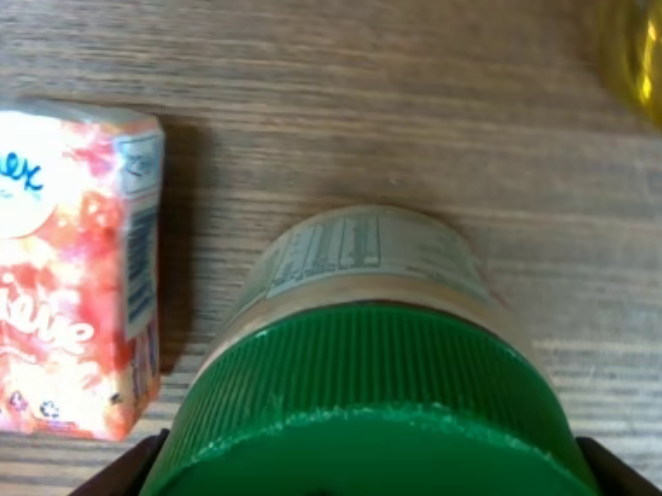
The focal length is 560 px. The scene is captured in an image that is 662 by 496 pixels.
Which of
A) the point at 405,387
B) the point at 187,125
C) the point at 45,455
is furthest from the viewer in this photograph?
the point at 45,455

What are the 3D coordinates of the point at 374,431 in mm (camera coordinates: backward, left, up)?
(-63, -5, -21)

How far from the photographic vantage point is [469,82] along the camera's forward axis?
0.13 meters

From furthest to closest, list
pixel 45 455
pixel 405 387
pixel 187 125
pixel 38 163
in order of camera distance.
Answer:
1. pixel 45 455
2. pixel 187 125
3. pixel 38 163
4. pixel 405 387

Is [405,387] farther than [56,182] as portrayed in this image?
No

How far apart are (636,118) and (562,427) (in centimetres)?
8.5

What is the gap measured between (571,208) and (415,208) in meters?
0.04

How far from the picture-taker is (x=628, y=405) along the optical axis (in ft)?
0.50

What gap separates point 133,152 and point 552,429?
9.3 centimetres

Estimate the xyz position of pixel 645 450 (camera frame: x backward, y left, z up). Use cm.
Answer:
(-15.6, -9.3, -6.0)

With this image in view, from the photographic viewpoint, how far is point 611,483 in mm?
73

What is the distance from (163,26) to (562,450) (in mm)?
116

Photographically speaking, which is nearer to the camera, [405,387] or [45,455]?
[405,387]

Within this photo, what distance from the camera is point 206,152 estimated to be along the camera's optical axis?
0.14 meters

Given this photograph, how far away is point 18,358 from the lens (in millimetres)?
128

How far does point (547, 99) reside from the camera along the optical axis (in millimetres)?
126

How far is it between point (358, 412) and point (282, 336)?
20mm

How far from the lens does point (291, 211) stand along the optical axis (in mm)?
140

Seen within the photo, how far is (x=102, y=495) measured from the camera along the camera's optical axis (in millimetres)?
73

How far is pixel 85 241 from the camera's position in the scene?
0.386ft

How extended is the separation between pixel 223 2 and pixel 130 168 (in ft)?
0.14

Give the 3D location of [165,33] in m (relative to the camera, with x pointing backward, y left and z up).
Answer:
(-0.128, 0.036, 0.047)
